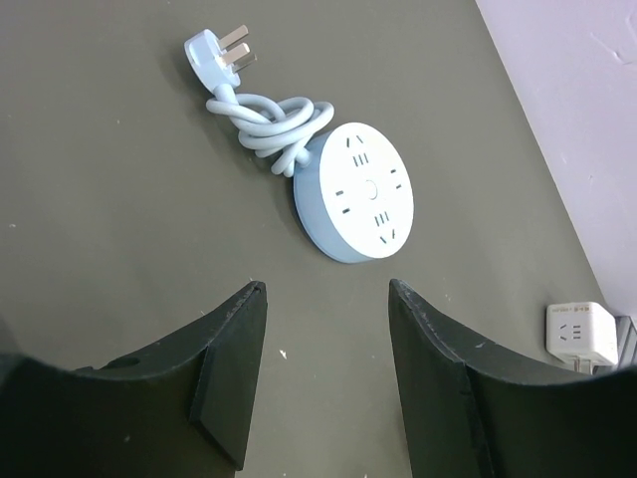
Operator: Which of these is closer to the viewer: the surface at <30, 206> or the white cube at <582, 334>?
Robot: The closer one is the surface at <30, 206>.
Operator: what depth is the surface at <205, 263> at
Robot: Its depth is about 0.231m.
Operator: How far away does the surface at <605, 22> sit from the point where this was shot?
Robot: Approximately 0.504m.
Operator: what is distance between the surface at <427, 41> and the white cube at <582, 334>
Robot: I get 0.376m.
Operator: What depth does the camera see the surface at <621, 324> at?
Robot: About 0.644m.
